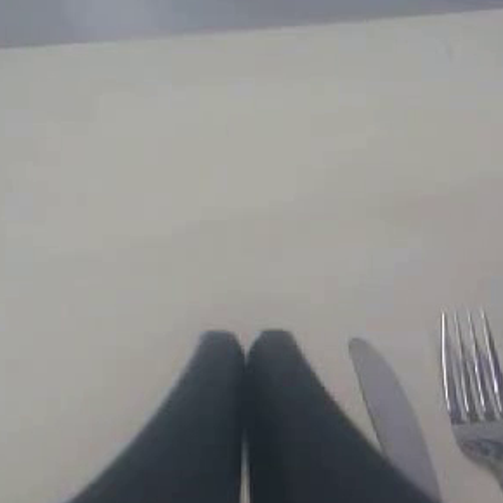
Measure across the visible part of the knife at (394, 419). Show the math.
True span ≈ 1.7 cm
Edges: (374, 427), (414, 413)
Span in the image = √((414 - 374)² + (427 - 413)²) = 42 px
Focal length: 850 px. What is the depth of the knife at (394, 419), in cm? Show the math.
Distance = focal length × true span / span in the image = 850 × 1.7 / 42 = 34.4 cm
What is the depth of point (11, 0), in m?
0.79
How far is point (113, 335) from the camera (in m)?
0.40
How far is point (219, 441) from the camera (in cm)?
8.4
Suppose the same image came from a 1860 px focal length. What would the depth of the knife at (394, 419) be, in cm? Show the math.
Distance = focal length × true span / span in the image = 1860 × 1.7 / 42 = 75.3 cm
